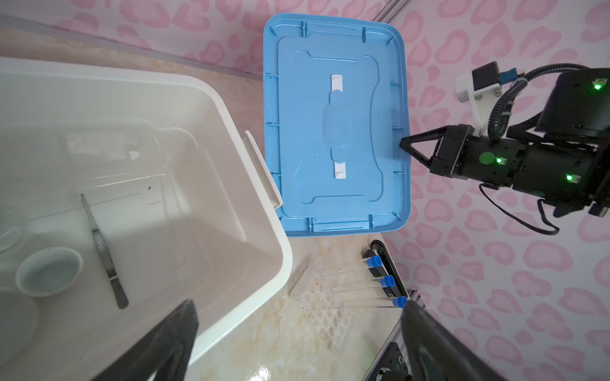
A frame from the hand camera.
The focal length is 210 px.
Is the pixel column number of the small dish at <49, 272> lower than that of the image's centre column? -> Yes
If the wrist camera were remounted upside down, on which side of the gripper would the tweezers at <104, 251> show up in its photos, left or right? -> Right
